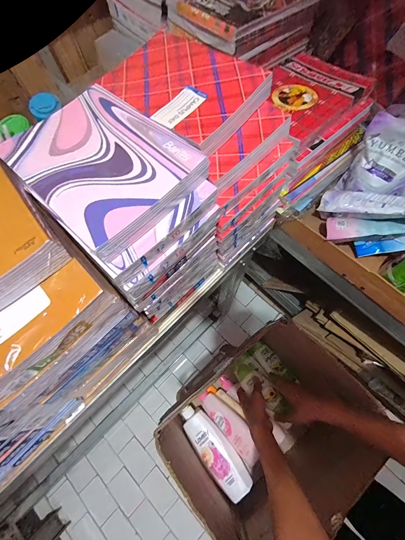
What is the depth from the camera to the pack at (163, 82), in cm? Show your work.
Edge pixels: (97, 82), (271, 75)
Real span across the line of sight ≈ 24.7 cm
Span in pixels = √((271 - 97)² + (82 - 75)²) = 174 px
Focal length ≈ 250 px
Depth = focal length · real span / span in pixels = 250 · 24.7 / 174 = 35.5 cm
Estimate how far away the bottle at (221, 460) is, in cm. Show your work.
Edge pixels: (184, 407), (245, 496)
Real span across the line of sight ≈ 27.5 cm
Span in pixels = √((245 - 184)² + (496 - 407)²) = 108 px
Depth = focal length · real span / span in pixels = 250 · 27.5 / 108 = 63.7 cm
